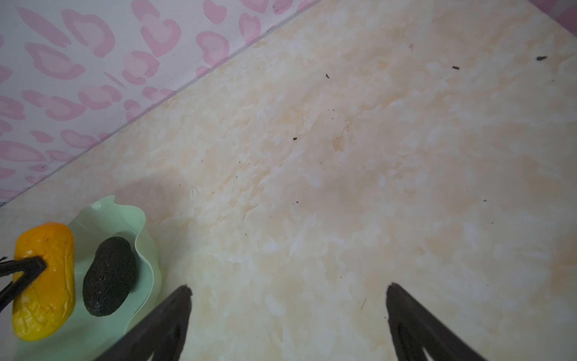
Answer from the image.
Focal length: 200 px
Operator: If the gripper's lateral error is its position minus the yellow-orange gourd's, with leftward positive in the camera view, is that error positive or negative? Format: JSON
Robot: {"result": "negative"}
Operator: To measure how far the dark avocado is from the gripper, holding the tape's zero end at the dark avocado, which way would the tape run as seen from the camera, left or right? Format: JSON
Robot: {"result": "right"}
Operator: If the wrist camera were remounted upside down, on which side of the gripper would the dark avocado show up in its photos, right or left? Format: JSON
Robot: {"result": "right"}
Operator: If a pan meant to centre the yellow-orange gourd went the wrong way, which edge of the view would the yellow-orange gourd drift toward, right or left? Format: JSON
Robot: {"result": "left"}
